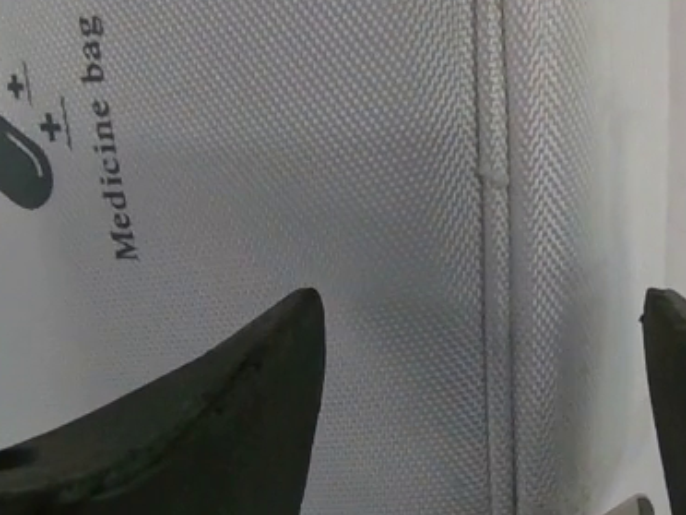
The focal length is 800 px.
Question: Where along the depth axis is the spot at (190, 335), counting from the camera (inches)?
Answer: Approximately 7.3 inches.

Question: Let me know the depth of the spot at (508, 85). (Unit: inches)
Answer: 5.0 inches from the camera.

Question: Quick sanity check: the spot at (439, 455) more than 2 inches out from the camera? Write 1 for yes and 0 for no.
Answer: 1

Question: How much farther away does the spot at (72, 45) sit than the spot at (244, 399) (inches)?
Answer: The gap is 3.1 inches.

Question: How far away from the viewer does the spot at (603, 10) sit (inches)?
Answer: 5.5 inches.

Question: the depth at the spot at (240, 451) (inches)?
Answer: The depth is 4.0 inches.

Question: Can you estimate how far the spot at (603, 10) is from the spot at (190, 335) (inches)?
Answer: Close to 4.4 inches.

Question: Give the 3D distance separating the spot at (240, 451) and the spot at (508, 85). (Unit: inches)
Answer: Estimated: 2.7 inches.

